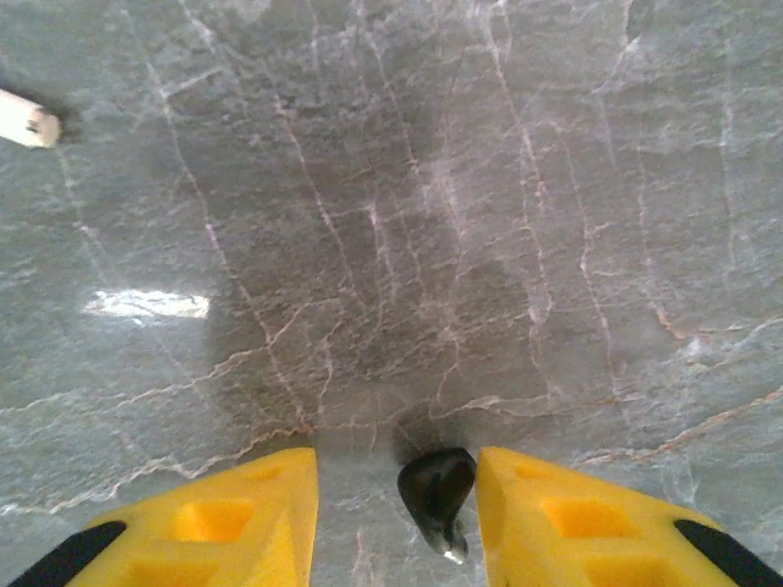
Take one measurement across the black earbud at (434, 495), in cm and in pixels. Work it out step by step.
Actual size ≈ 2.1 cm
Opposite edges: (430, 545), (439, 449)
Size in the image = √((439 − 430)² + (545 − 449)²) = 96 px
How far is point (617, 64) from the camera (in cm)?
7.5
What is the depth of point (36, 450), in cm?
9.1
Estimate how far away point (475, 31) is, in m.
0.071
